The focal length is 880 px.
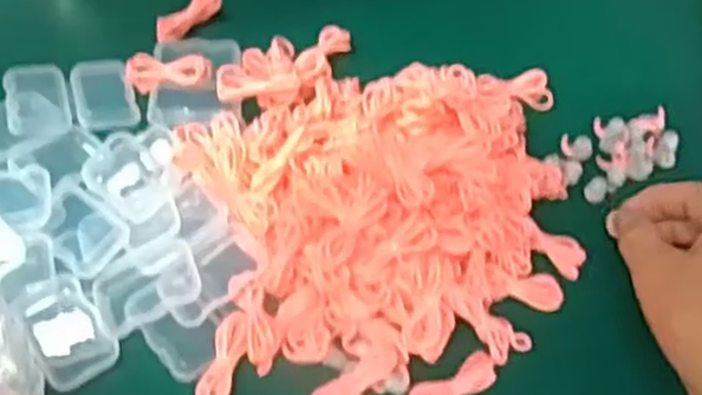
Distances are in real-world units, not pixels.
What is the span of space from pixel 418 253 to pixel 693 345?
0.416ft

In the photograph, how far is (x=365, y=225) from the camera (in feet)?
1.409

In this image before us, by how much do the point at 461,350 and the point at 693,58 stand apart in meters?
0.302

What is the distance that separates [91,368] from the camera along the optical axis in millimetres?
407

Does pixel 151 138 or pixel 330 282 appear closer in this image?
pixel 330 282

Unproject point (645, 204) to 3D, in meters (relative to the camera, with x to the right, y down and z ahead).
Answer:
(0.149, 0.004, 0.473)

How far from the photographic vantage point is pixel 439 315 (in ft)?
1.448

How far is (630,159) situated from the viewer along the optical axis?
54.5 cm

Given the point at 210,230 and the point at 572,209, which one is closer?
the point at 210,230

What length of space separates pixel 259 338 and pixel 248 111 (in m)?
0.168

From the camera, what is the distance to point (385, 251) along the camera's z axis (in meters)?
0.436

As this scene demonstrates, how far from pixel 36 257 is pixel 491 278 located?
0.236 metres

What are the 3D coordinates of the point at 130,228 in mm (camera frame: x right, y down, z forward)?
(-115, 16, 447)

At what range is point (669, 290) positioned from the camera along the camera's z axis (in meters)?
0.417

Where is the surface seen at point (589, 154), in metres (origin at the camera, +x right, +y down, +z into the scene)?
(0.139, -0.025, 0.541)

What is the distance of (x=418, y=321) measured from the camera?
0.444 m

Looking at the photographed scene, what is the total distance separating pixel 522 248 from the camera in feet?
1.561

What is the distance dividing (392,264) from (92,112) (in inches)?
7.98

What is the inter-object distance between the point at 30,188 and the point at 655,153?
363mm

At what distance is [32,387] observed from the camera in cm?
38.2
